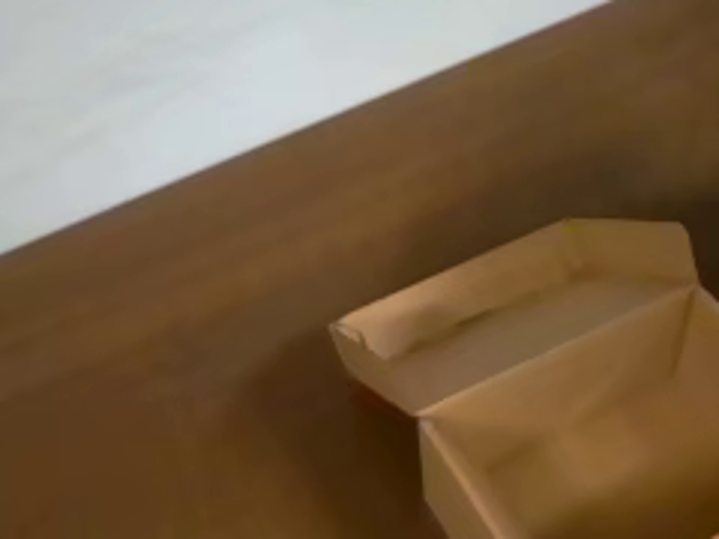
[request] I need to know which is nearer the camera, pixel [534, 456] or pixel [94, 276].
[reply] pixel [534, 456]
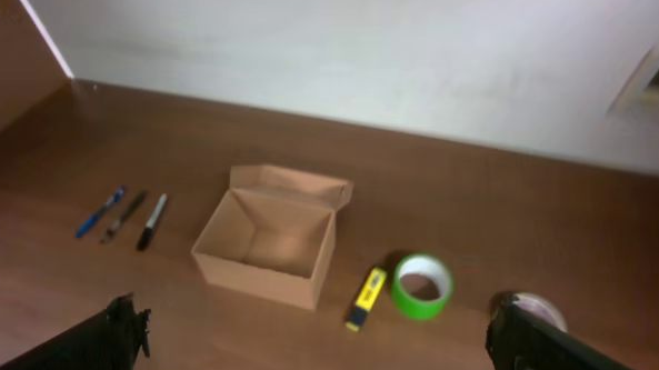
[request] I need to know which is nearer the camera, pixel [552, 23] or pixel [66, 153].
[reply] pixel [552, 23]
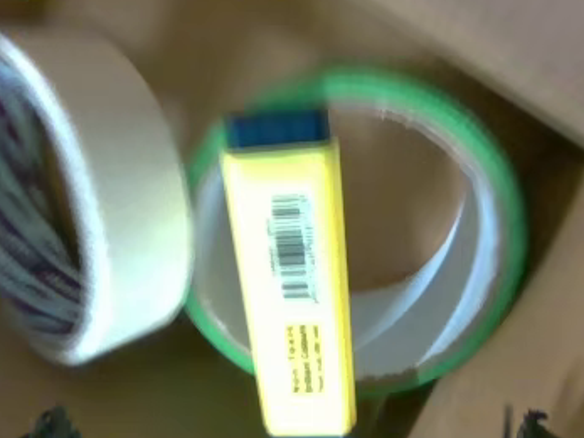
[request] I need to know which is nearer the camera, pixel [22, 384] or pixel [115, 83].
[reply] pixel [115, 83]
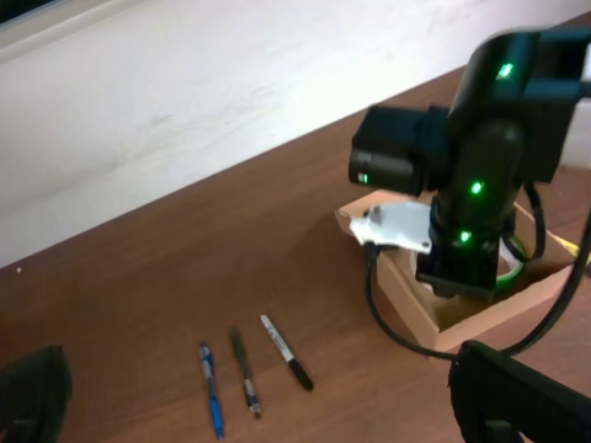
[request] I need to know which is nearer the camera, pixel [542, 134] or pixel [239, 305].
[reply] pixel [542, 134]
